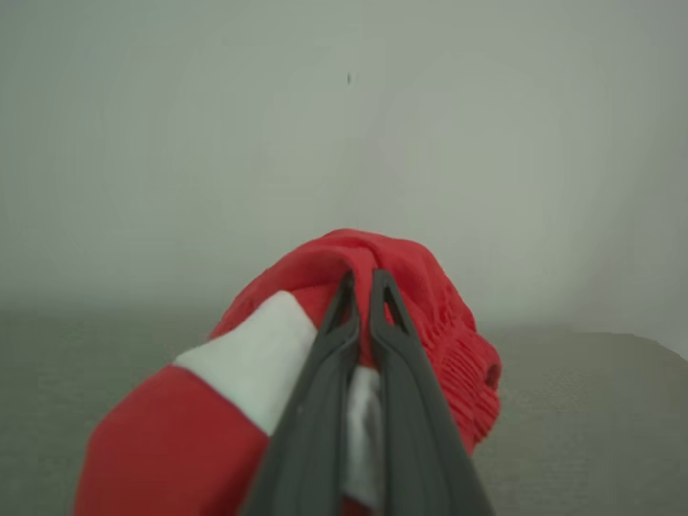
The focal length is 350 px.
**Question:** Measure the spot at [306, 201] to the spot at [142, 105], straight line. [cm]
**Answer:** 19.6 cm

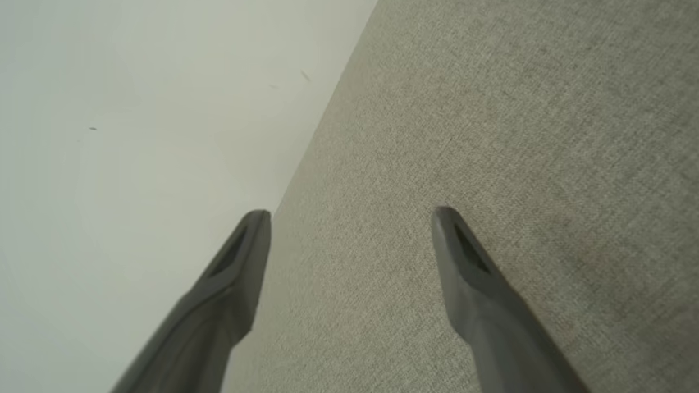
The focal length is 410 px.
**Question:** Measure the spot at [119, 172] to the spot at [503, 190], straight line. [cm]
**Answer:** 58.5 cm

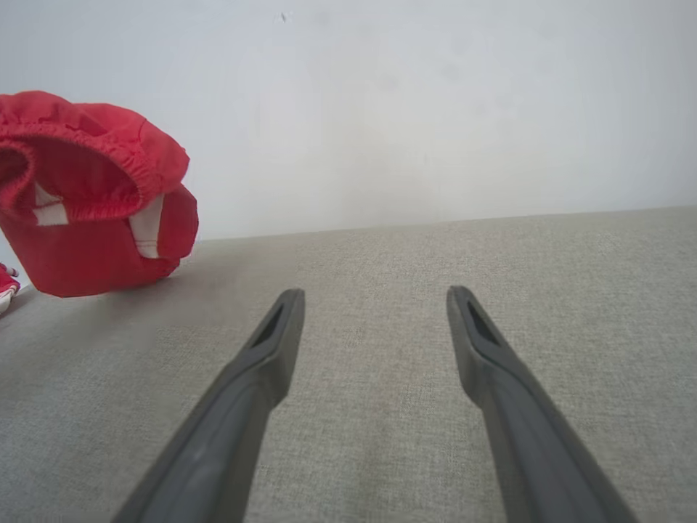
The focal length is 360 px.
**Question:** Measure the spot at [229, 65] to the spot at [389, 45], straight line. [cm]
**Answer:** 23.2 cm

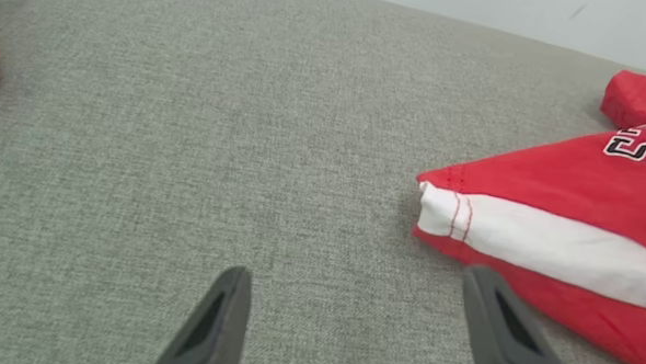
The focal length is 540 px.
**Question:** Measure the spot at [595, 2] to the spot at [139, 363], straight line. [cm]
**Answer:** 61.4 cm

